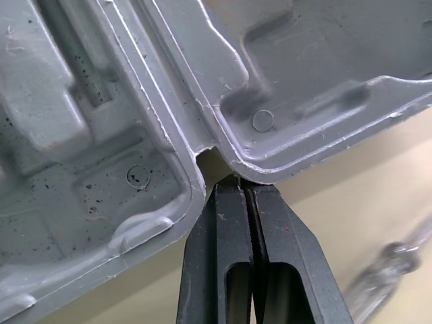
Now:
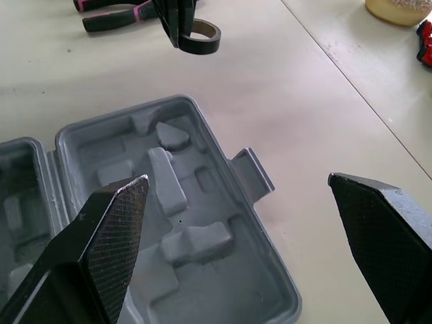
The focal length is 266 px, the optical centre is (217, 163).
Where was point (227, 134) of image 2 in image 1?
out of view
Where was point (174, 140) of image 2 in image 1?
out of view
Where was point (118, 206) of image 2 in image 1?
on the gripper
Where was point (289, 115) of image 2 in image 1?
out of view
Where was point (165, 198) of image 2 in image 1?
out of view
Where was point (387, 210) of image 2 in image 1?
on the gripper
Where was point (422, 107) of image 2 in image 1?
out of view
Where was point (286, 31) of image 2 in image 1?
out of view
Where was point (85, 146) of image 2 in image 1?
out of view
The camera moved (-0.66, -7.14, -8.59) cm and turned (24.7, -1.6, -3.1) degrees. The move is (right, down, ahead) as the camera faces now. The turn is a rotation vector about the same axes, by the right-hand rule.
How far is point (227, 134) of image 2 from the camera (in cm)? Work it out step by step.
Match in image 1: out of view, so can't triangulate
Estimated depth: about 24.7 cm
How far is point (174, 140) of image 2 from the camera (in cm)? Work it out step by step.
Match in image 1: out of view, so can't triangulate
Estimated depth: about 22.7 cm
